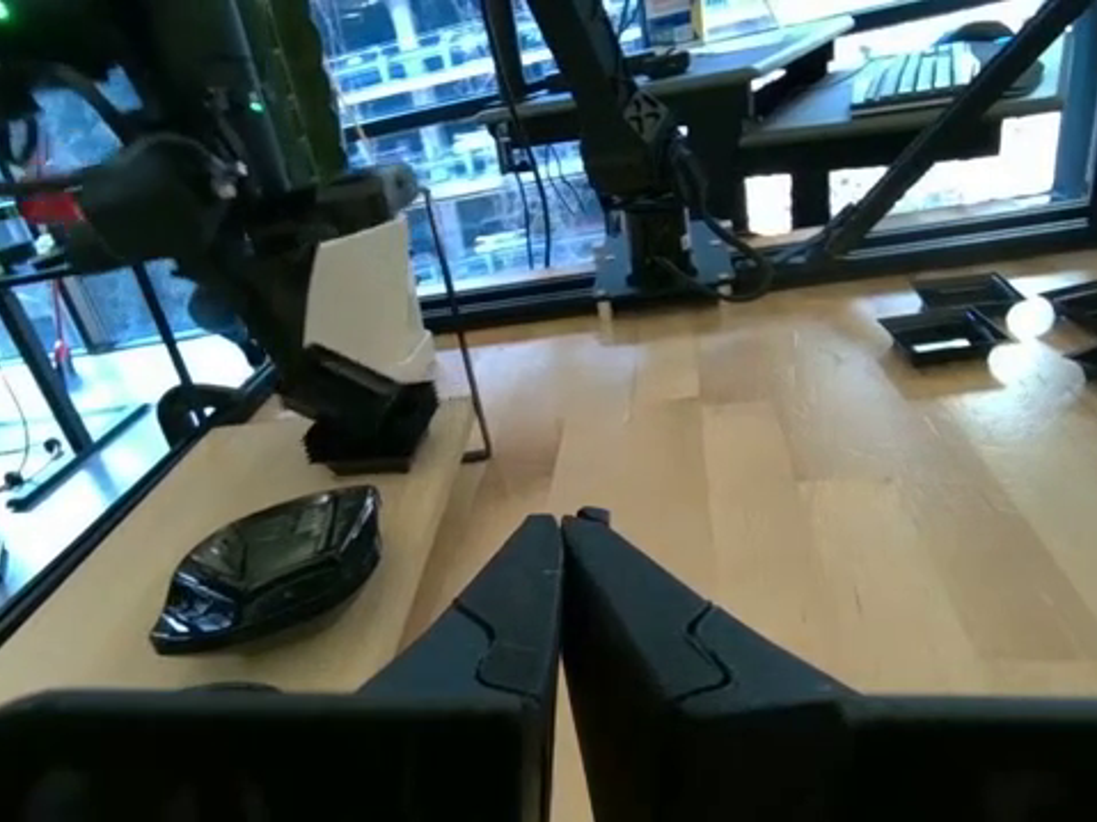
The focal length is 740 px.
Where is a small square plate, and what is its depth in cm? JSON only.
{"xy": [940, 335], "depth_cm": 52.1}
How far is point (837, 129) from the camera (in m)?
0.968
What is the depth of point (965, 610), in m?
0.315
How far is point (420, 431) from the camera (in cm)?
44.9
